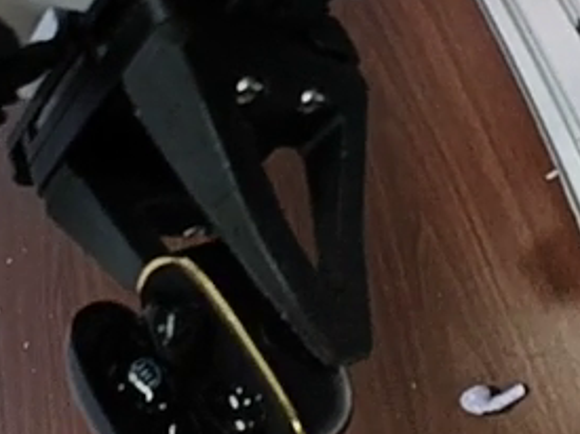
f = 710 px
In the comparison between the surface at (x=357, y=407) and the surface at (x=547, y=291), the closer to the camera is the surface at (x=547, y=291).
The surface at (x=526, y=241) sits 35.9 centimeters from the camera.
In this photo, of the surface at (x=427, y=32) and the surface at (x=562, y=304), the one closer to the camera is the surface at (x=562, y=304).
